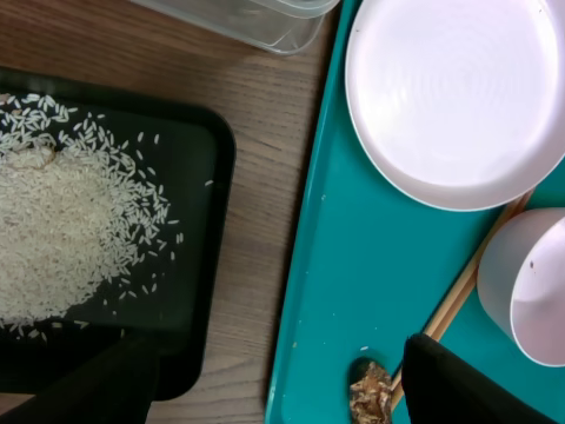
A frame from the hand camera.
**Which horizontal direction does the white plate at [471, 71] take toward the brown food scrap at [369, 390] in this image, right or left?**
left

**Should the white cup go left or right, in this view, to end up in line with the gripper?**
left

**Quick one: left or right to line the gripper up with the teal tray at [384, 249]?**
right

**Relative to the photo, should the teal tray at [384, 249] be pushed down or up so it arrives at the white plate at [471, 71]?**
up

